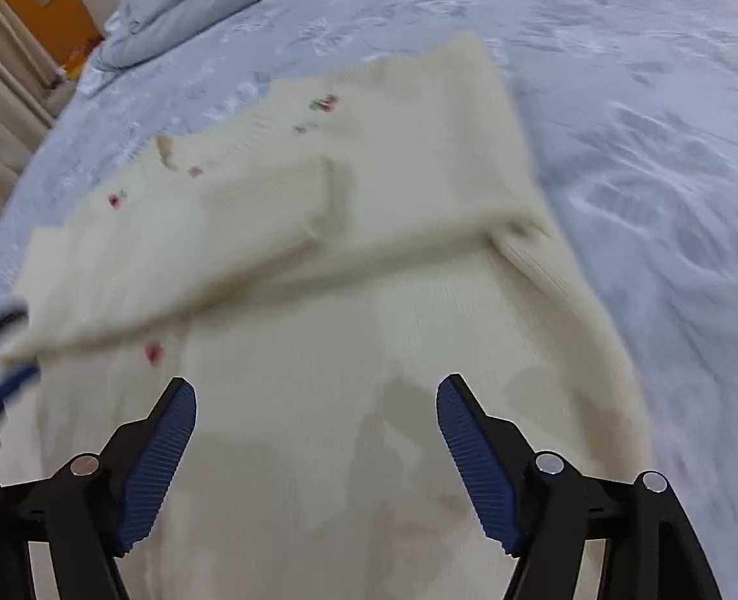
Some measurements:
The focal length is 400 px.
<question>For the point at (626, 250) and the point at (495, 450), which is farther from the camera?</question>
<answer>The point at (626, 250).</answer>
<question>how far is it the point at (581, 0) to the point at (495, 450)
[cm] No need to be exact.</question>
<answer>About 50 centimetres.</answer>
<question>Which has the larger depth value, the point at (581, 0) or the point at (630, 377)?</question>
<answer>The point at (581, 0).</answer>
